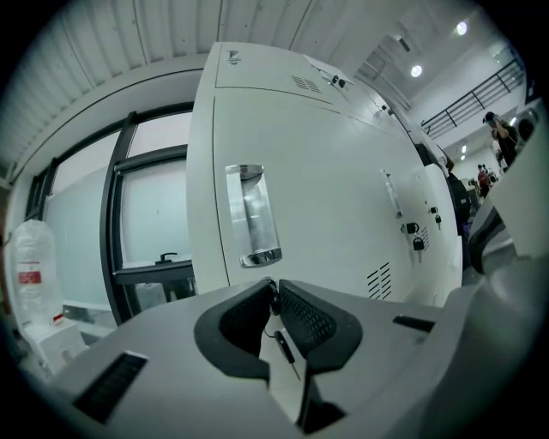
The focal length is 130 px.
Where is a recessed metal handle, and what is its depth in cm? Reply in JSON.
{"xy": [251, 214], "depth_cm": 13.2}
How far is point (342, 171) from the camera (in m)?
0.184
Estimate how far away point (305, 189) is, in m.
0.157
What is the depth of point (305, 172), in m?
0.162
